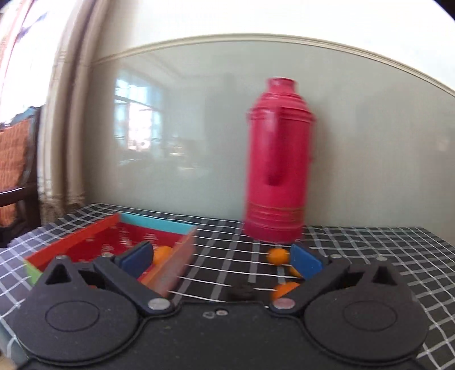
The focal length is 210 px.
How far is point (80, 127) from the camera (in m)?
0.571
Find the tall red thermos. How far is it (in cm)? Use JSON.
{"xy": [277, 168], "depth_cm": 39.0}
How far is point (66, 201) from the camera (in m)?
0.574
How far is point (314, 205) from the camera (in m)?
0.545
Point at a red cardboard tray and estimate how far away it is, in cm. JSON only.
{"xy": [85, 242], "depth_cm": 29.2}
